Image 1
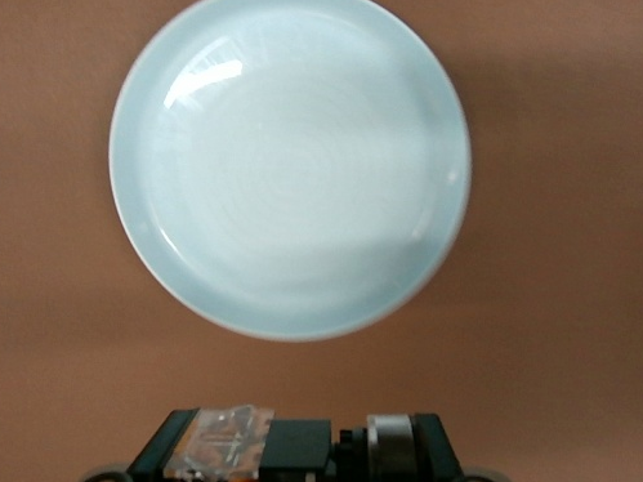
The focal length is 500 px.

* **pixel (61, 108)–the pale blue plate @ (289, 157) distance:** 0.122m
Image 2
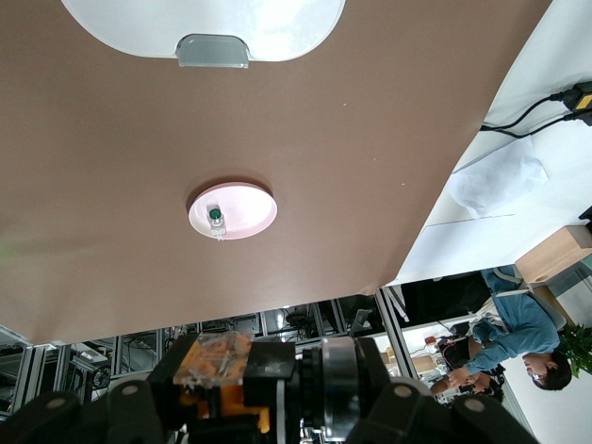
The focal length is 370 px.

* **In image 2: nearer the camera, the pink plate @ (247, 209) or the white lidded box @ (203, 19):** the white lidded box
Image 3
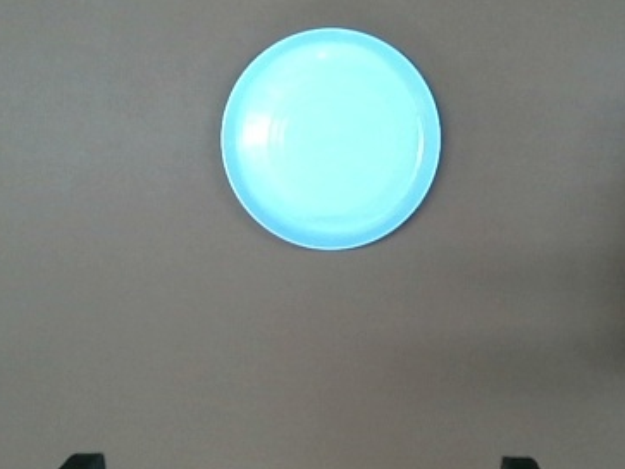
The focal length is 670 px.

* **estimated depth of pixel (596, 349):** 0.583m
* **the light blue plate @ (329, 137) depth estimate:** 0.579m
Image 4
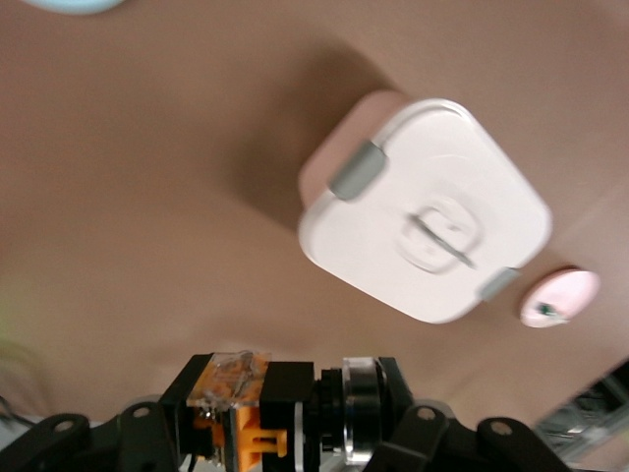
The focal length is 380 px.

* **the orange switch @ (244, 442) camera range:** 0.118m
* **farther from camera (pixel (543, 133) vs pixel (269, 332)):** pixel (269, 332)
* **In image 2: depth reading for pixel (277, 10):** 0.317m
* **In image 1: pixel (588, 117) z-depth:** 0.275m
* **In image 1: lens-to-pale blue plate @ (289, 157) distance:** 0.273m
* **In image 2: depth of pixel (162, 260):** 0.886m
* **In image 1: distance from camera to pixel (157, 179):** 0.271m
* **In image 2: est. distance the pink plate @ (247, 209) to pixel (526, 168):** 0.668m
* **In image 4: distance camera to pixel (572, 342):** 1.071m
